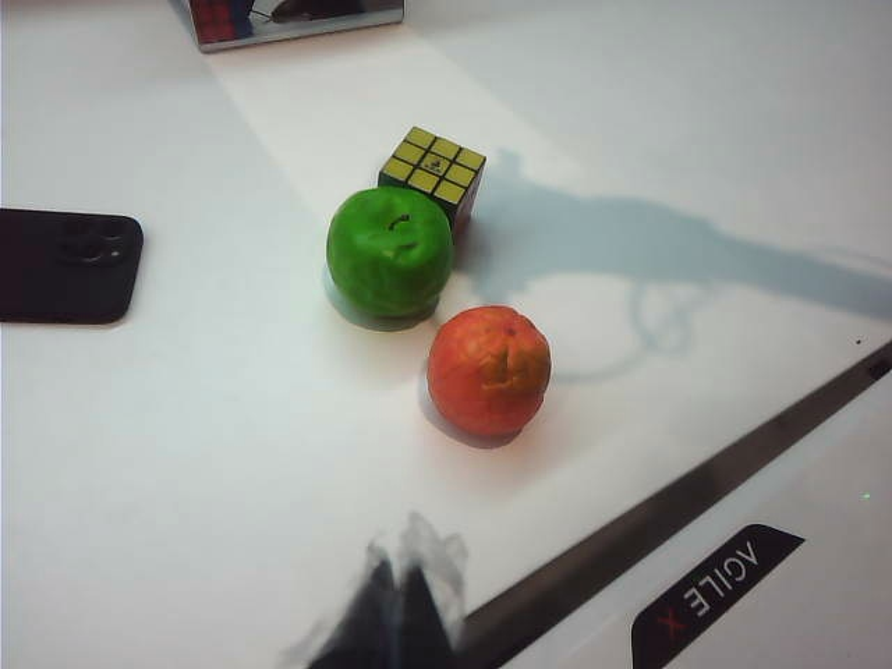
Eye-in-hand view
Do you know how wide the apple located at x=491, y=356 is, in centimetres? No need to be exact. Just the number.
7
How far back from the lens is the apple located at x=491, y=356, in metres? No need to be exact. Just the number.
0.34
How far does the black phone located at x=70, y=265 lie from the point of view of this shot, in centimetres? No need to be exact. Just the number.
38
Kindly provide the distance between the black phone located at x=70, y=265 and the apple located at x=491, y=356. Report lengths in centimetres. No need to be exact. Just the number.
26
